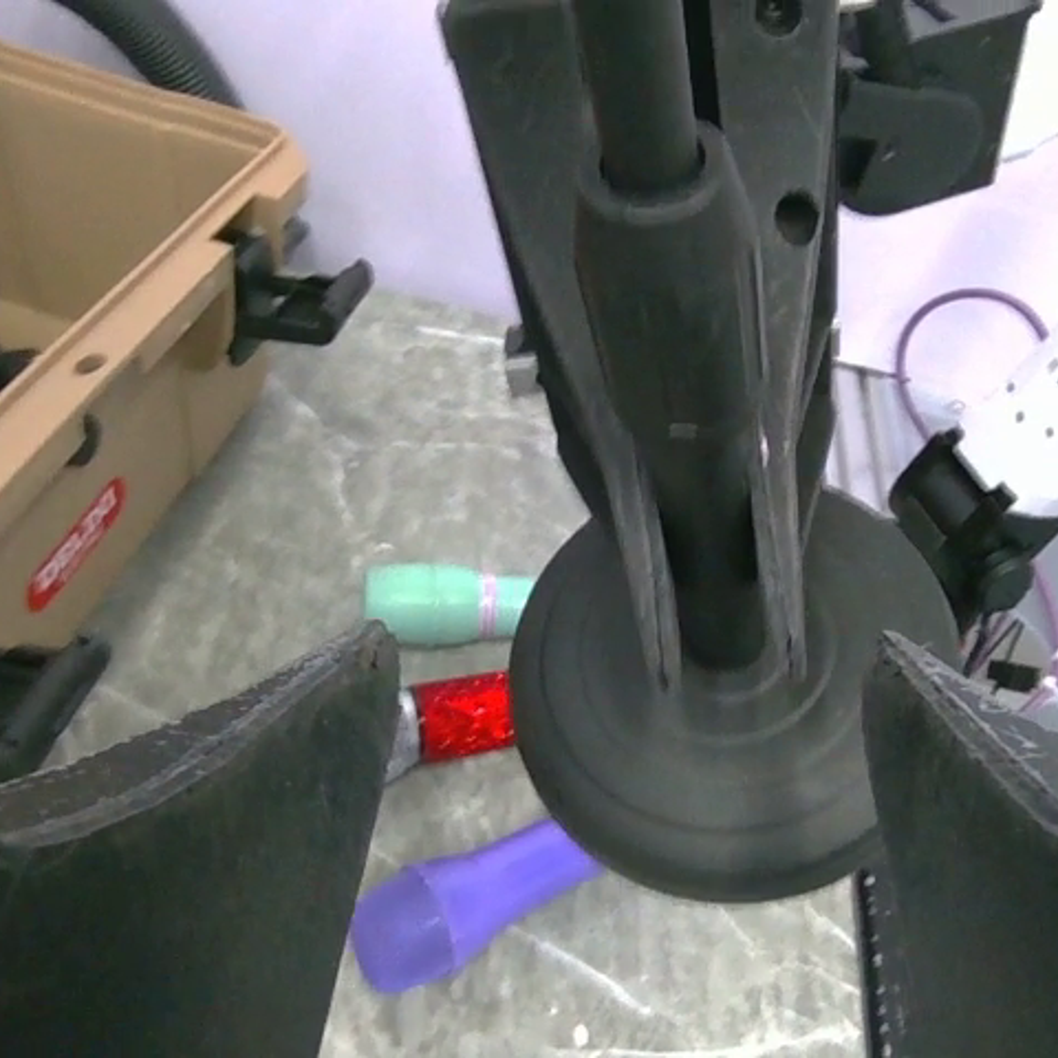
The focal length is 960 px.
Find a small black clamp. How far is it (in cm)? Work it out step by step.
Location: (292, 307)
Endpoints: (235, 299), (367, 292)
Size in pixels = √((367 - 235)² + (299 - 292)²) = 132 px
Actual size ≈ 6.5 cm
Distance from the camera = focal length × actual size / size in pixels = 960 × 6.5 / 132 = 47.3 cm
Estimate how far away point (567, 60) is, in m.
0.158
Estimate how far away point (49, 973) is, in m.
0.064
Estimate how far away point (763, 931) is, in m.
0.465
